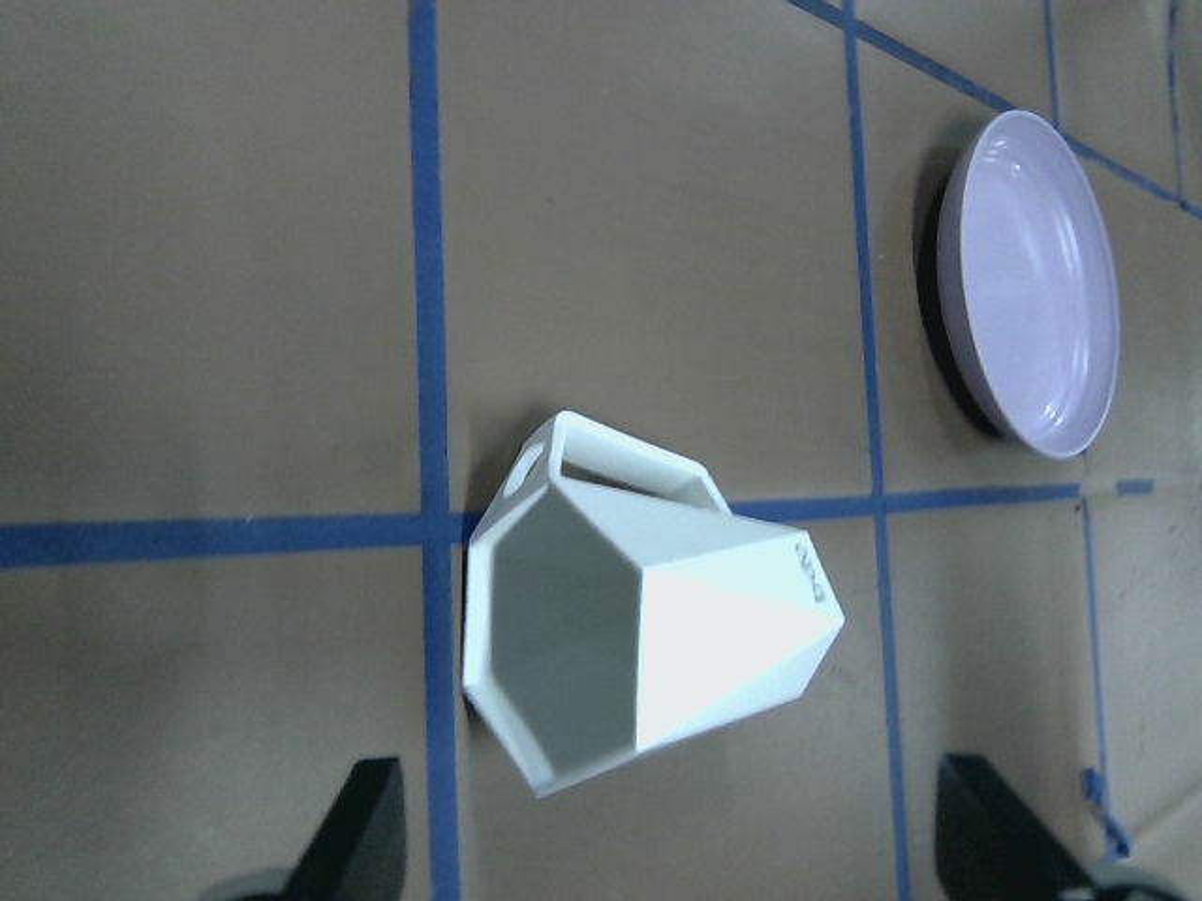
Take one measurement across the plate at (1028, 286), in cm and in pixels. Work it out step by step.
Physical span ~ 19.3 cm
Edges: (993, 118), (1061, 459)
Apparent span = sqrt((1061 - 993)**2 + (459 - 118)**2) = 348 px
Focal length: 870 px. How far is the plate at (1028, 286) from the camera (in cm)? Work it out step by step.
Depth = focal length * physical span / apparent span = 870 * 19.3 / 348 = 48.2 cm
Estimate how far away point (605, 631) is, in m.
0.221
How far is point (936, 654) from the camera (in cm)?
44.2
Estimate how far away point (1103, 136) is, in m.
0.642
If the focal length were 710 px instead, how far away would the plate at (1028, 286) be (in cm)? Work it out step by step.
Depth = focal length * physical span / apparent span = 710 * 19.3 / 348 = 39.4 cm
